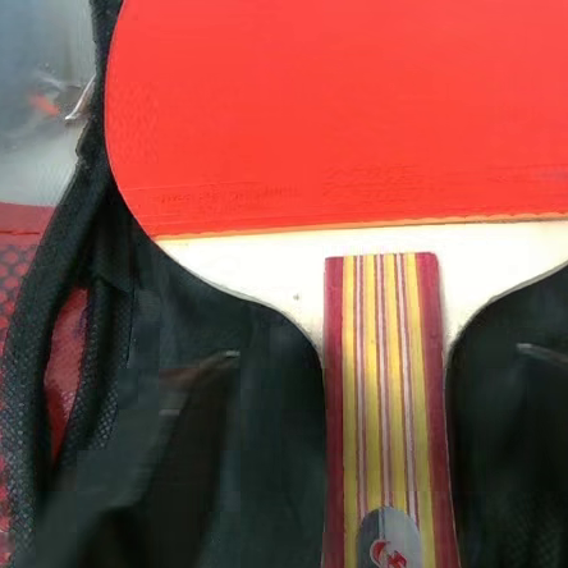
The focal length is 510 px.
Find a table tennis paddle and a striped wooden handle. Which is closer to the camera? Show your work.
Table tennis paddle: pixel (287, 137), depth ≈ 12.2 cm
Striped wooden handle: pixel (389, 514), depth ≈ 9.8 cm
Comparison: 9.8 < 12.2
Closer: striped wooden handle
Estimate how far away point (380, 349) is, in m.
0.105
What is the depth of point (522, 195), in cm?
11.3
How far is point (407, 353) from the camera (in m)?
0.104
